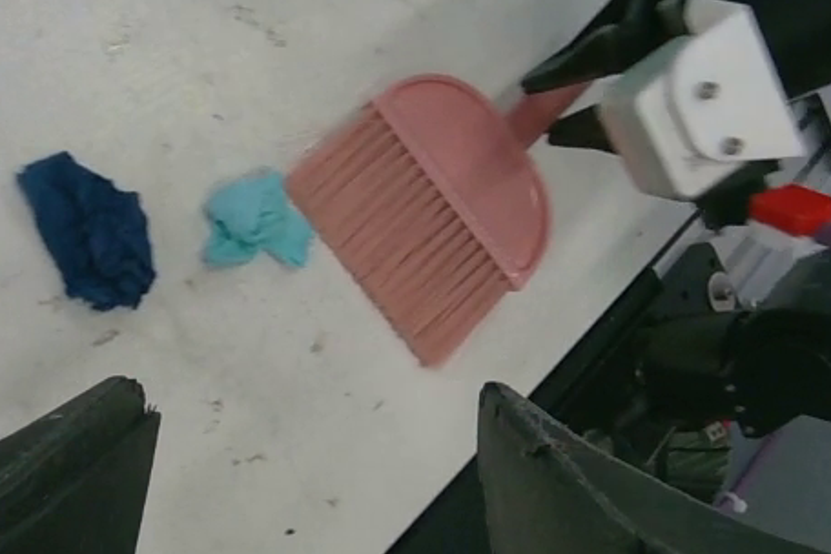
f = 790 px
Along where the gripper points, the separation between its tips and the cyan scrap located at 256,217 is 0.16 m.
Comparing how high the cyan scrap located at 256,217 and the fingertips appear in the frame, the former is higher.
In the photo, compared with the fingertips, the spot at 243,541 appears lower.
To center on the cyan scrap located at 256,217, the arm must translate left.
